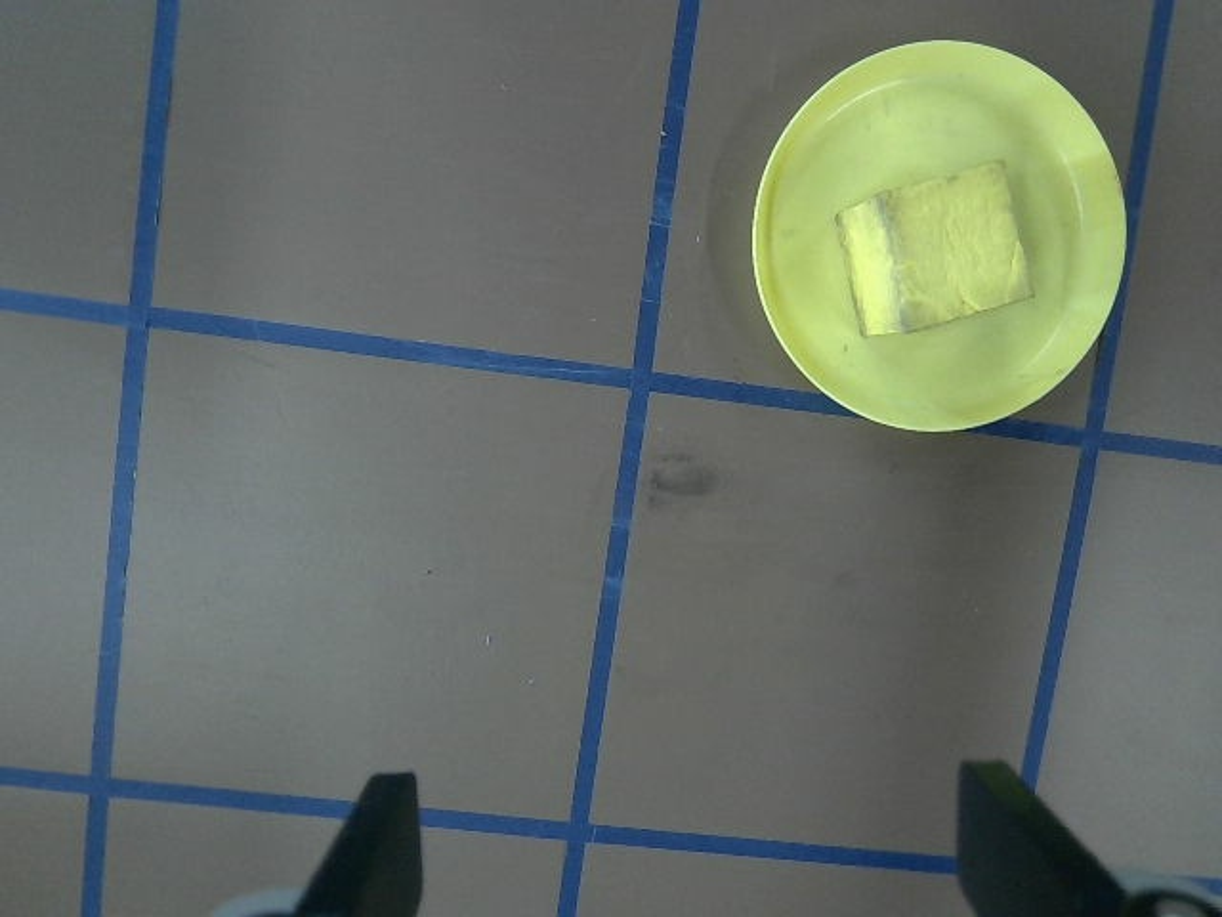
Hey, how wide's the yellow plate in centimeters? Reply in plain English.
The width across the yellow plate works out to 18.3 cm.

